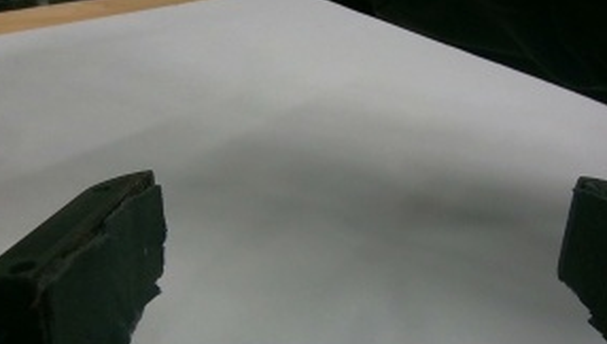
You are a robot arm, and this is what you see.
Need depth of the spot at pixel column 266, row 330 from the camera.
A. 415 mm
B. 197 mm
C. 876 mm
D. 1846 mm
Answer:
B. 197 mm
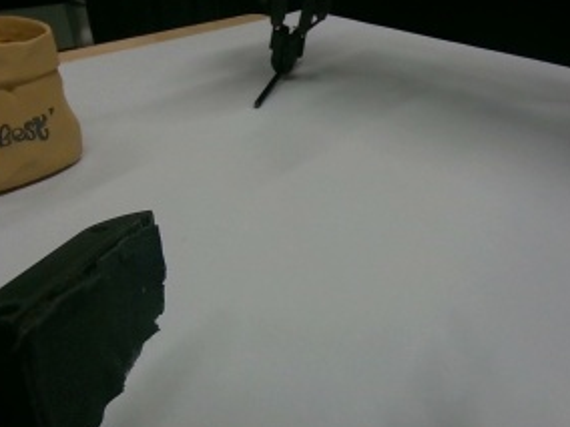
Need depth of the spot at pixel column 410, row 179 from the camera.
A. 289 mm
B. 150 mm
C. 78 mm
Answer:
A. 289 mm
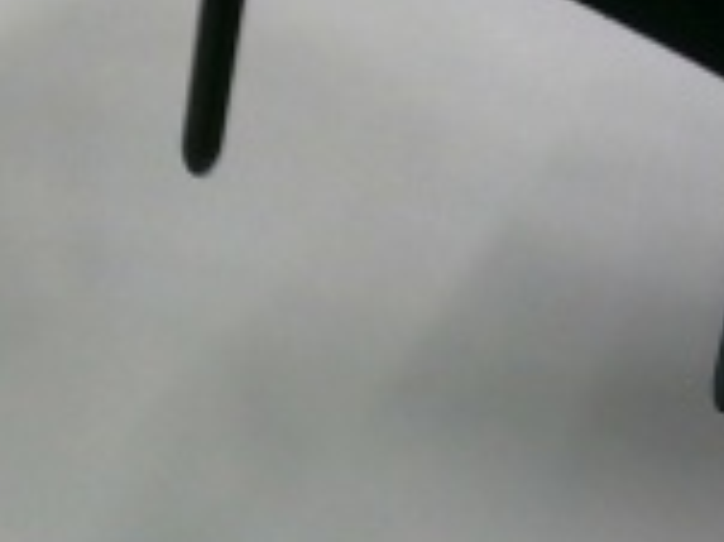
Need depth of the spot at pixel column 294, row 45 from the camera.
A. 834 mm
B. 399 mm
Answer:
B. 399 mm
